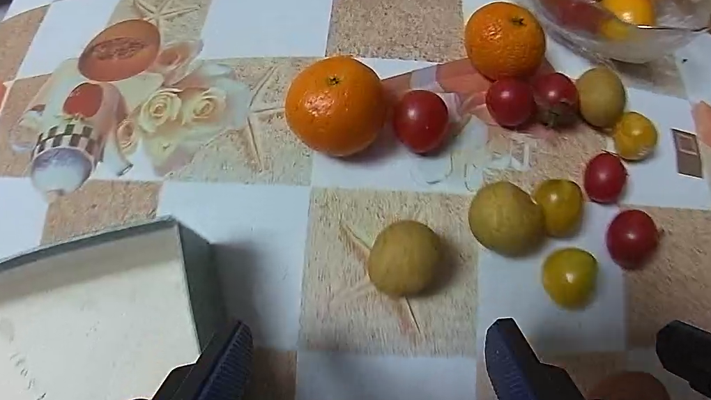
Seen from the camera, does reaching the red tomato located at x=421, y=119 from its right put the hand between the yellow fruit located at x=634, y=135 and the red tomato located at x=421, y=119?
yes
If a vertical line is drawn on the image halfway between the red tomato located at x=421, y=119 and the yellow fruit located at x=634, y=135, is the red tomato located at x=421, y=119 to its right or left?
left
